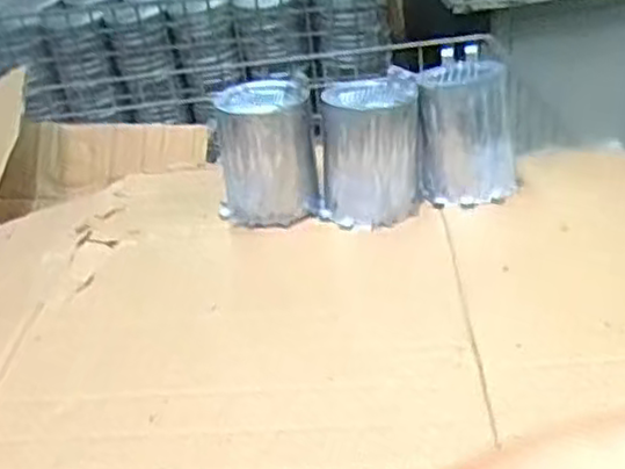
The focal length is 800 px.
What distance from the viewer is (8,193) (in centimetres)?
118.8

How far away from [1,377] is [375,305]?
0.278 meters

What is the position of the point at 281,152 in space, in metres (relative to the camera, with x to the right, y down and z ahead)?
(-0.028, -0.072, 0.706)

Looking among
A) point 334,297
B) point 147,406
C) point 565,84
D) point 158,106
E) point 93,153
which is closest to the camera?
point 147,406

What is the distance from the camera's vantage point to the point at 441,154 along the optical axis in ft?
2.398

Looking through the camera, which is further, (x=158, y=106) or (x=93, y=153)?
(x=158, y=106)

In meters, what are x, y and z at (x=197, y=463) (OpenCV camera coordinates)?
(-0.071, 0.143, 0.497)

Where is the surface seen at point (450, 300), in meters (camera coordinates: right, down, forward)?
(0.105, 0.050, 0.606)

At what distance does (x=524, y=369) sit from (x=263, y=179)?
0.289 m

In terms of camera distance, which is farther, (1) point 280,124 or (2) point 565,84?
(2) point 565,84

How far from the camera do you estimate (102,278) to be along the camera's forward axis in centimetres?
68.5

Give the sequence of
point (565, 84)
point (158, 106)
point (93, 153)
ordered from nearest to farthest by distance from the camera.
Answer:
point (93, 153)
point (158, 106)
point (565, 84)

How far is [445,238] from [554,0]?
1393 millimetres

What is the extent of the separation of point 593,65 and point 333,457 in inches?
71.32

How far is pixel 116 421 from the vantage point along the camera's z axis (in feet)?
1.720

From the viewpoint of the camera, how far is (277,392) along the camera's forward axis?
0.541 meters

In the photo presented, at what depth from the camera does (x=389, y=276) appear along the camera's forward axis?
642mm

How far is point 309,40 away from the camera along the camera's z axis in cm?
157.6

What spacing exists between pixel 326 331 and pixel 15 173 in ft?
2.463

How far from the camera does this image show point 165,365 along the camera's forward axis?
0.573m

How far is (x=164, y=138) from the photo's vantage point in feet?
4.137

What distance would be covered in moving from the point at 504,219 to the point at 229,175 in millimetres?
252

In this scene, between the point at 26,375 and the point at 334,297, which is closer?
the point at 26,375
